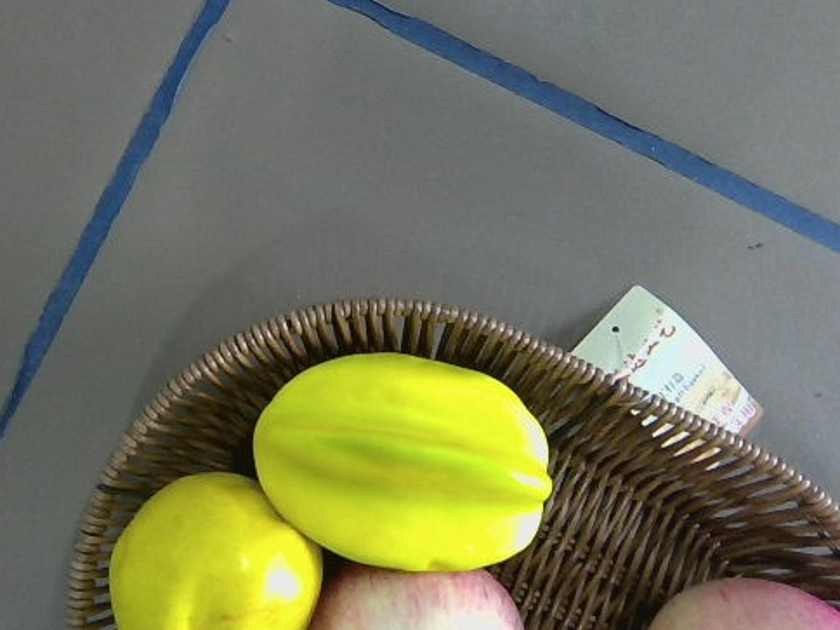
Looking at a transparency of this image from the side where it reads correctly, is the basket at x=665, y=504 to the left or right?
right
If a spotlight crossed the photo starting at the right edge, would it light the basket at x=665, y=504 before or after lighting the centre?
before
